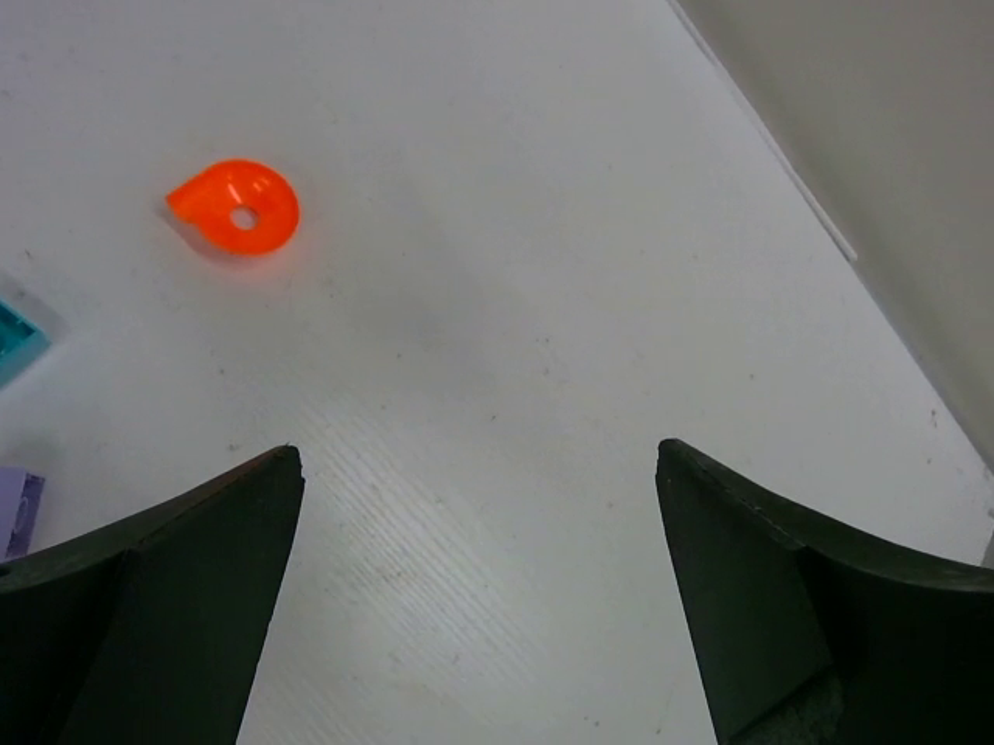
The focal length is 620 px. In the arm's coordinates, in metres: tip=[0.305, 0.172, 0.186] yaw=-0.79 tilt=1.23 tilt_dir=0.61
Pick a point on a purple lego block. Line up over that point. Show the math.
Purple lego block: pixel (19, 485)
Spot straight below the gripper: (337, 515)
Error right in the picture ≈ -0.117 m
Error up in the picture ≈ 0.003 m
Picture right, in the arm's axes = (cos(yaw), sin(yaw)) = (cos(-0.79), sin(-0.79)) = (0.704, -0.710)
Picture up, in the arm's axes = (-sin(yaw), cos(yaw)) = (0.710, 0.704)
Move = error right × picture right + error up × picture up = -0.117 × (0.704, -0.710) + 0.003 × (0.710, 0.704) = (-0.080, 0.085) m
Goal = tip + move = (0.305, 0.172) + (-0.080, 0.085) = (0.225, 0.257) m
Distance to move = √((-0.080)² + 0.085²) = 0.117 m
Lined up before moving (within 0.02 m)? 0.117 ≥ 0.02, so no
